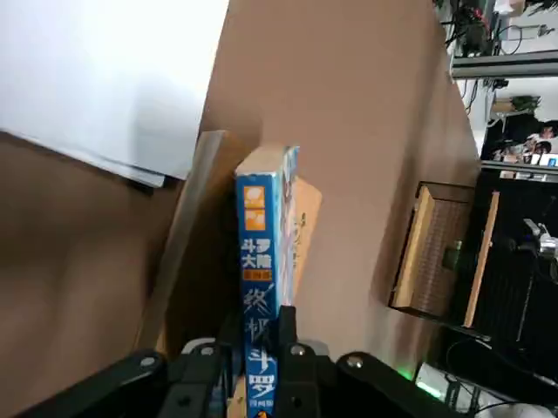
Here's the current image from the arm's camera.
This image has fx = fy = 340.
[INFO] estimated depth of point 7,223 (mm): 158
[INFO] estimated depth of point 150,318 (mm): 221
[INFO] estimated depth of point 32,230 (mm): 167
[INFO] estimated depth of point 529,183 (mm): 1698
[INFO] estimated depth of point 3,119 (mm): 148
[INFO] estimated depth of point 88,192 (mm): 185
